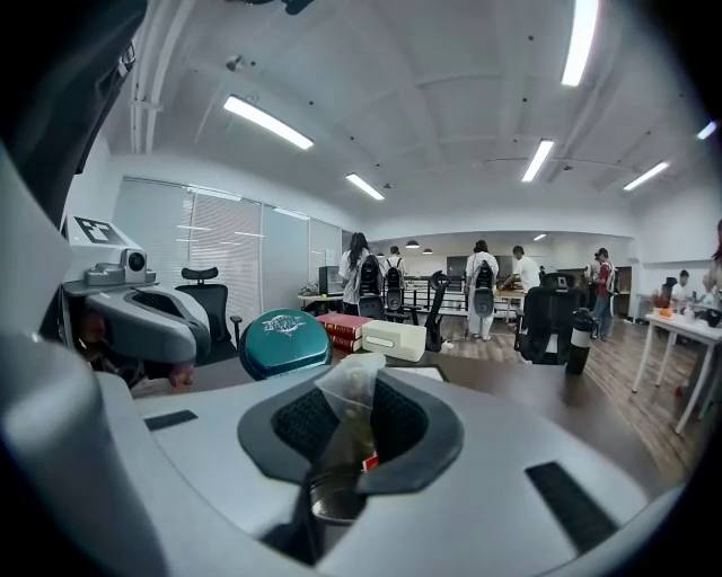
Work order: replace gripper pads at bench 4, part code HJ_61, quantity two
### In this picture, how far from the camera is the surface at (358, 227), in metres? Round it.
5.2 m.

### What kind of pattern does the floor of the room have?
The floor has a wood-plank pattern.

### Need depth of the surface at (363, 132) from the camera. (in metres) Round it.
2.6 m.

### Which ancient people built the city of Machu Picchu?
Machu Picchu was built by the Inca.

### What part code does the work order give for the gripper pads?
HJ_61

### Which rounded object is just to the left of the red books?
The teal one with a silver emblem

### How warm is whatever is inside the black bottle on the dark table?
The photo can't show that.

